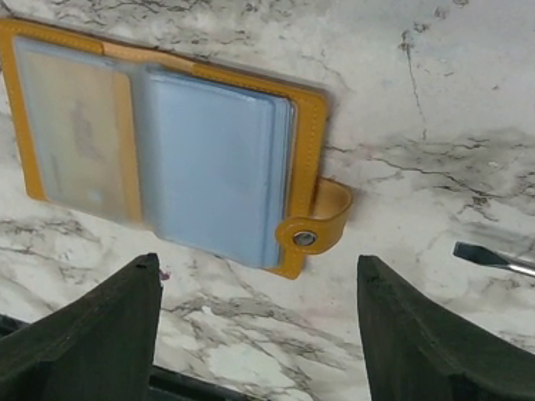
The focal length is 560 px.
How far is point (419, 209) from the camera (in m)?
0.239
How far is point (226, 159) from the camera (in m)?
0.244
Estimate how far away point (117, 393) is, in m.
0.108
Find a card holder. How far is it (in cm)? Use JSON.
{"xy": [191, 150], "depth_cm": 24.8}
